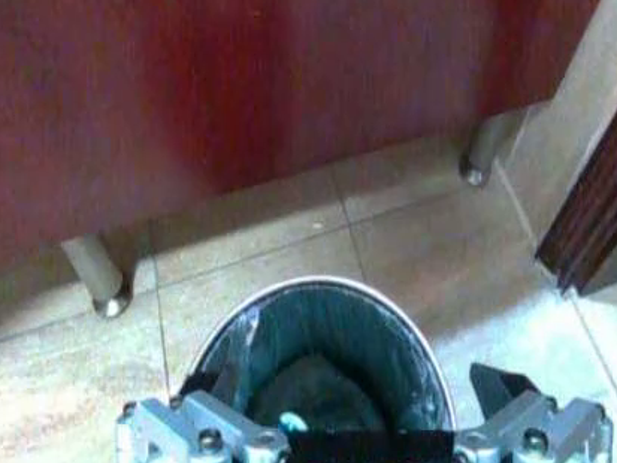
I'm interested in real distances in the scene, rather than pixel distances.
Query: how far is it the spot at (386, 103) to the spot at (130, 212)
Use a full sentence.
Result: A string stretched from the spot at (386, 103) to the spot at (130, 212) would measure 28.4 cm.
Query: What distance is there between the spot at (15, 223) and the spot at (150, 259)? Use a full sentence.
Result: Between the spot at (15, 223) and the spot at (150, 259), the distance is 27.0 cm.
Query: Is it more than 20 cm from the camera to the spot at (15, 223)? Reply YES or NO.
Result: YES
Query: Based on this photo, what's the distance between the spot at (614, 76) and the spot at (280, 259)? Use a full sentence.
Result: The actual distance between the spot at (614, 76) and the spot at (280, 259) is close to 46.6 cm.
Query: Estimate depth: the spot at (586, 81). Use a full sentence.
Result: From where the picture was taken, the spot at (586, 81) is about 56.2 cm away.
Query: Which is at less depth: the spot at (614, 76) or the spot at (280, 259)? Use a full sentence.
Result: Measured from the camera, the closer of the spot at (614, 76) and the spot at (280, 259) is the spot at (614, 76).
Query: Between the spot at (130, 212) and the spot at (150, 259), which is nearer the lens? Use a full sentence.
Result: Of the spot at (130, 212) and the spot at (150, 259), the one nearer the lens is the spot at (130, 212).
